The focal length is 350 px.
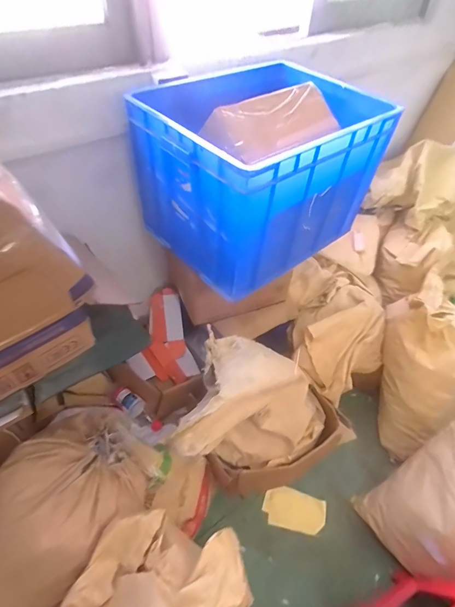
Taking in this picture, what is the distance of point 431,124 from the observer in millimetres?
1585

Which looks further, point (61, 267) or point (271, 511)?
point (271, 511)

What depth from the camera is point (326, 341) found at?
1205mm

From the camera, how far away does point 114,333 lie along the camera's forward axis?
2.577 feet

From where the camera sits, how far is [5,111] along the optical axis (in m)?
0.69

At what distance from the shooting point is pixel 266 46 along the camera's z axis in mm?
1071

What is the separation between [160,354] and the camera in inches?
50.63

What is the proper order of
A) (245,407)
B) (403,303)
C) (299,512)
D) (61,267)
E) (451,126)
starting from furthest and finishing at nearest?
(451,126) > (403,303) > (299,512) > (245,407) > (61,267)

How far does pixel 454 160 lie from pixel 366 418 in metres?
1.19

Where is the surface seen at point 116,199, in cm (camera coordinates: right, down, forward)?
(-32.6, -30.5, 101.9)

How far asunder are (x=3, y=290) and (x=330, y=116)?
2.769 feet

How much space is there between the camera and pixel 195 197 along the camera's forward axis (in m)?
0.77

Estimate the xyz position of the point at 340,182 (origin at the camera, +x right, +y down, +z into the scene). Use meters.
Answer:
(0.279, -0.298, 0.852)

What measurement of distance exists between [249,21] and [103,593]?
150.7 cm

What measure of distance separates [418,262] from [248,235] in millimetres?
986

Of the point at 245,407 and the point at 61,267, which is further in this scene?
the point at 245,407

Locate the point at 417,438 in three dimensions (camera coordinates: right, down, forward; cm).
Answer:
(70.6, 50.3, 128.7)

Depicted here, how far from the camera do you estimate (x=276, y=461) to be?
1077 mm

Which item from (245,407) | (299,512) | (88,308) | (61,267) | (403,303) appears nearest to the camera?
(61,267)

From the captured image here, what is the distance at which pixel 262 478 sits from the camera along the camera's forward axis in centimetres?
126.2

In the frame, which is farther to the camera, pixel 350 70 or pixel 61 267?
pixel 350 70

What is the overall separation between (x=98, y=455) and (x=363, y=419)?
1095mm

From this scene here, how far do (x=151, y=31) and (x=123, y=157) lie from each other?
0.984 feet
